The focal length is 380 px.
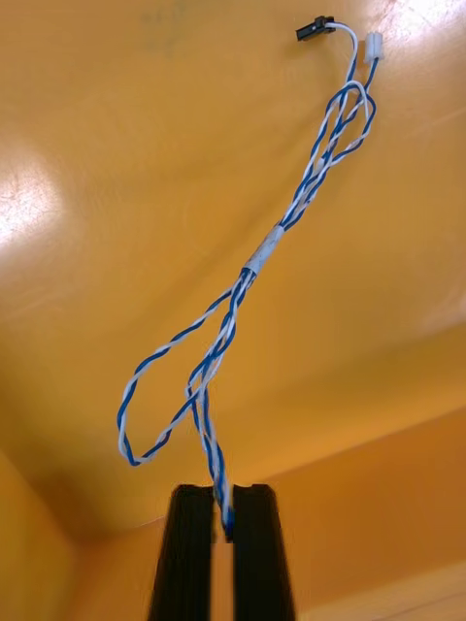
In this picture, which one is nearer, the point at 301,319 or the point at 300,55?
the point at 300,55

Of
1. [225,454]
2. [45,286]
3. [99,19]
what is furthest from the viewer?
[225,454]

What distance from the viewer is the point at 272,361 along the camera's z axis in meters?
0.18

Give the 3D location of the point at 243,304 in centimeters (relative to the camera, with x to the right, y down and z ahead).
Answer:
(0.8, -0.3, 16.7)

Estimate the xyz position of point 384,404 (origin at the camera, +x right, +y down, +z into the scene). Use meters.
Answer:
(0.079, 0.046, 0.187)

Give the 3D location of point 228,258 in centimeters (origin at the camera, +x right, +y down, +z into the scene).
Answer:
(0.2, -2.2, 16.0)

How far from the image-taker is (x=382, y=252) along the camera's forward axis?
0.528 ft

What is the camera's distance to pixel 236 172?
0.487 ft

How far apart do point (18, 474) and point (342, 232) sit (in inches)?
7.83

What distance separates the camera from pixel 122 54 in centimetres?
13.4

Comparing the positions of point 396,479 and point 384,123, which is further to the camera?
point 396,479

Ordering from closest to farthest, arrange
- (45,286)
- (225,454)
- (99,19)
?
(99,19) → (45,286) → (225,454)

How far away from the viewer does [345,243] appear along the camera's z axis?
159mm

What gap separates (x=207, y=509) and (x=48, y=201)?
127 millimetres

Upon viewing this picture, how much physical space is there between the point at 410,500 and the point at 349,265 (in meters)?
0.10

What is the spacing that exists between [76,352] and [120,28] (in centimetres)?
12.9

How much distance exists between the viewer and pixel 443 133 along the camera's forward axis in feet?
0.48

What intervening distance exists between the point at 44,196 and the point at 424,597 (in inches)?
8.28

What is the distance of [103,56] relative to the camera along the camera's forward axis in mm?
134

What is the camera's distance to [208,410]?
0.18 meters

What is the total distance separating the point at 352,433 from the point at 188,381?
8.7 cm

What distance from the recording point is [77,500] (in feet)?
0.67

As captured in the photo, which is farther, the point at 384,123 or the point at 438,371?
the point at 438,371
